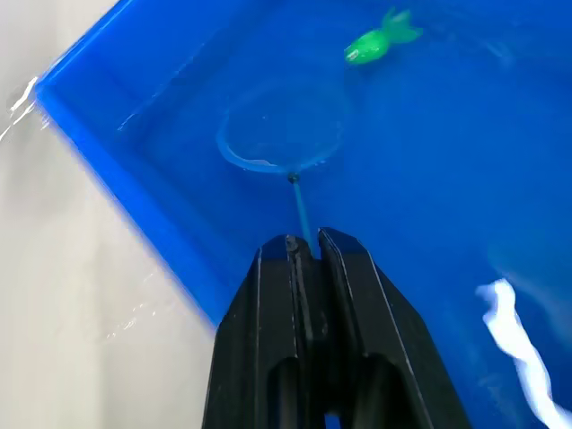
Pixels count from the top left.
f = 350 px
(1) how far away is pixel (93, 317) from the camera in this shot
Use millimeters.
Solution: about 222 mm
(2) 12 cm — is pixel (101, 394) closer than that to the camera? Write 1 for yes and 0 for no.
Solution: 0
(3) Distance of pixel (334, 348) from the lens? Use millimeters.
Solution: about 61 mm
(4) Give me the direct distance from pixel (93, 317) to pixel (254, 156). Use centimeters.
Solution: about 15.1 cm
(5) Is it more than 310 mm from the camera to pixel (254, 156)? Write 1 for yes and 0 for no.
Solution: 0
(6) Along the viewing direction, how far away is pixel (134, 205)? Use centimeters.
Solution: about 12.2 cm
